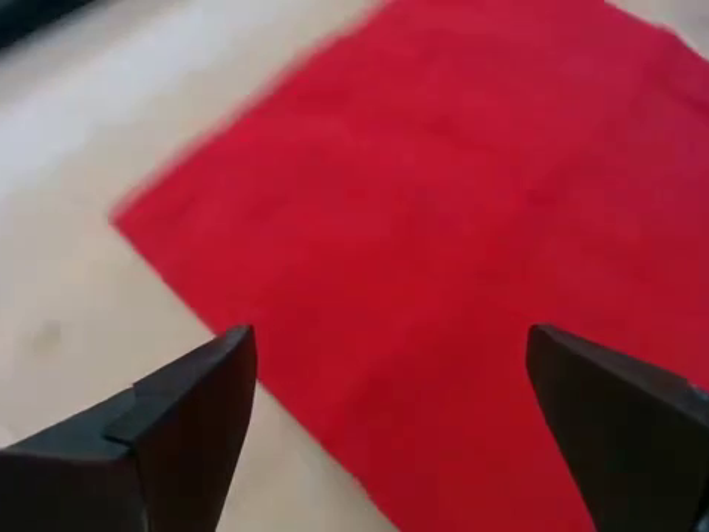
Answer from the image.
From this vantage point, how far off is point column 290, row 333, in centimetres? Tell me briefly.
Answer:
The scene depth at point column 290, row 333 is 15.7cm.
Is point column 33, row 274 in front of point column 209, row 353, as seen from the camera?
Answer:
no
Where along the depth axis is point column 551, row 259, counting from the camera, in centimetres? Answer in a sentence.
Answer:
The camera's distance to point column 551, row 259 comes out to 17.1cm.
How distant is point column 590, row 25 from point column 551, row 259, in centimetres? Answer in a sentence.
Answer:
The real-world distance between point column 551, row 259 and point column 590, row 25 is approximately 12.5cm.
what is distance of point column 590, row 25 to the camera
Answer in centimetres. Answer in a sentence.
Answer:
Along the camera's viewing axis, point column 590, row 25 is 22.0cm out.
